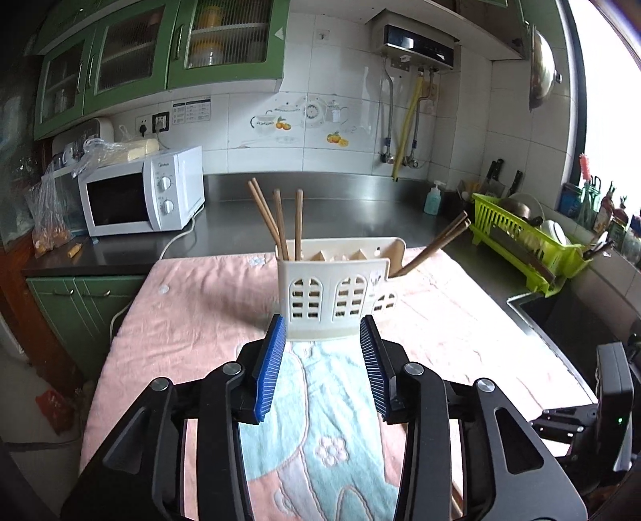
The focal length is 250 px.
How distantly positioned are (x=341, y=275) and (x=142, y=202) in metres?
0.698

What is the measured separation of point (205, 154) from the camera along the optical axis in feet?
2.996

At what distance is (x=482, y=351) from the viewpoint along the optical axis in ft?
1.154

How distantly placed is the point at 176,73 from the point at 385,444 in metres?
0.967

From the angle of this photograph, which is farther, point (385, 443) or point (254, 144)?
point (254, 144)

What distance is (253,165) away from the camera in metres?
0.993

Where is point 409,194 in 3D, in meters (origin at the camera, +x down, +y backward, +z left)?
(-0.333, -1.191, -0.446)

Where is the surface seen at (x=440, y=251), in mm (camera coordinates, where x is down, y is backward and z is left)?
(-23, -681, -352)

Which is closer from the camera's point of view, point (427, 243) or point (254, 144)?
point (427, 243)

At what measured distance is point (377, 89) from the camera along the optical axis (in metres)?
0.913

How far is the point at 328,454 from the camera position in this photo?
0.219 m

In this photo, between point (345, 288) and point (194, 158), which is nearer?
point (345, 288)

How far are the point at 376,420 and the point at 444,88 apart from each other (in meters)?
1.331

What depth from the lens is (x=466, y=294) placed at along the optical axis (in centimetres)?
50.3

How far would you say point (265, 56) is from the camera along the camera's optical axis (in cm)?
53.3

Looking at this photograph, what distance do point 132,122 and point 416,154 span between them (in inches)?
53.83

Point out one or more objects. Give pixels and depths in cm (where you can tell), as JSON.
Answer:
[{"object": "sink", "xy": [569, 317]}, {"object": "steel counter", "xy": [341, 208], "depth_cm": 101.7}, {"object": "cream plastic utensil holder", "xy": [335, 288], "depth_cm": 33.0}, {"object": "soap bottle", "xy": [433, 198], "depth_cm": 104.6}, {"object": "white microwave", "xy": [140, 192], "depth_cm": 59.9}, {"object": "green dish rack", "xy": [525, 240], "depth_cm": 57.5}]

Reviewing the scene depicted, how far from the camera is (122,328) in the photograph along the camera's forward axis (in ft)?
1.069
